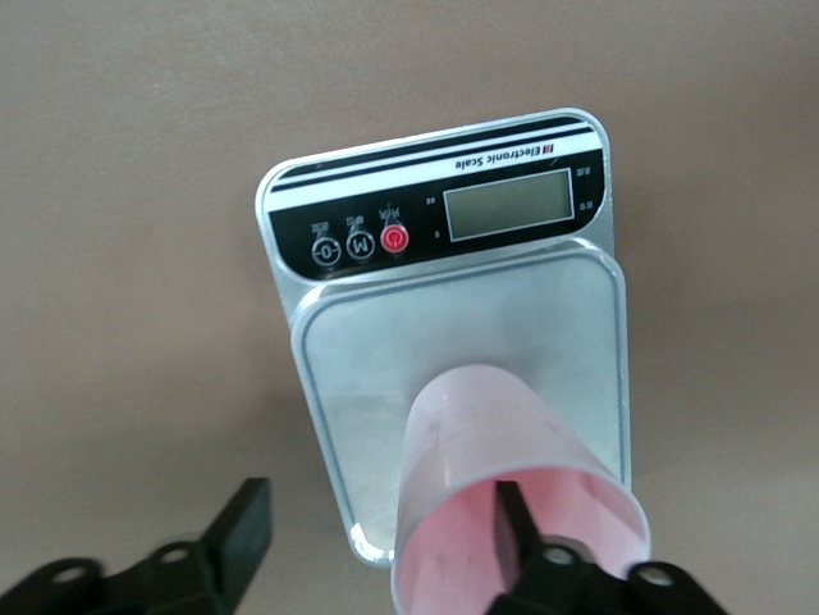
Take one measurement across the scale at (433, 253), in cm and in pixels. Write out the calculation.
Physical size ≈ 14.4 cm
Opposite edges: (298, 370), (625, 307)
Size in the image = √((625 − 298)² + (370 − 307)²) = 333 px
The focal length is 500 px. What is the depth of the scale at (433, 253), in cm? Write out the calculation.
Depth = focal length × physical size / size in the image = 500 × 14.4 / 333 = 21.6 cm
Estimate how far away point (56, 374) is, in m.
0.24
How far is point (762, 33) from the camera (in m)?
0.22
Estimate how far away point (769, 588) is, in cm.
33.7
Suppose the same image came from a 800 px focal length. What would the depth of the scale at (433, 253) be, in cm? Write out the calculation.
Depth = focal length × physical size / size in the image = 800 × 14.4 / 333 = 34.6 cm
